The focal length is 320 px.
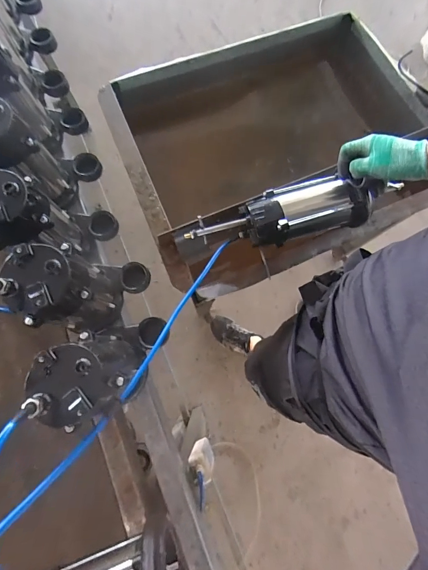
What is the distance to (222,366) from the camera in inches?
56.00

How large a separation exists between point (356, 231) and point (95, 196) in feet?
4.02

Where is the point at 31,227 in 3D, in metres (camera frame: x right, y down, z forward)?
(-0.254, -0.085, 0.442)

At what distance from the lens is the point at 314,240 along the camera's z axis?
2.147ft

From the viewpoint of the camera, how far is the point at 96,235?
0.61 metres

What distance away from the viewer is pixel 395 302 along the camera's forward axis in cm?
30.1

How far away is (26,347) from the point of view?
0.60 m

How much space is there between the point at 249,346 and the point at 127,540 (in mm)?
760

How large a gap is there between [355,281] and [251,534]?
3.864 feet

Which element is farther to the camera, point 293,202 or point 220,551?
point 220,551

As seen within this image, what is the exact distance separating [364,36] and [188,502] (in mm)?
1145

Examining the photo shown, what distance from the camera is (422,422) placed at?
0.733 feet

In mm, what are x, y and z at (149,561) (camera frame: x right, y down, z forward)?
(-81, 346, 470)

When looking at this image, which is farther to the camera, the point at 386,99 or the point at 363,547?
the point at 363,547

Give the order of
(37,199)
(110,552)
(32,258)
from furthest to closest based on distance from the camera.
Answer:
(110,552) → (37,199) → (32,258)

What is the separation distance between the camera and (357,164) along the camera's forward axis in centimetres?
49.0

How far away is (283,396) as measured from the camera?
58.8 centimetres

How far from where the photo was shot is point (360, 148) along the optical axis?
0.50m

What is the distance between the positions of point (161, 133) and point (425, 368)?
3.080 feet

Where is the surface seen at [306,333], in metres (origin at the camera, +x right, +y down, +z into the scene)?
(0.154, 0.072, 0.533)

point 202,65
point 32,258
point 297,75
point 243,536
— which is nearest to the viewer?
point 32,258

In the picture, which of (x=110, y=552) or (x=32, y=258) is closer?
(x=32, y=258)

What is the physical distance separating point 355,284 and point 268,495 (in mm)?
1175
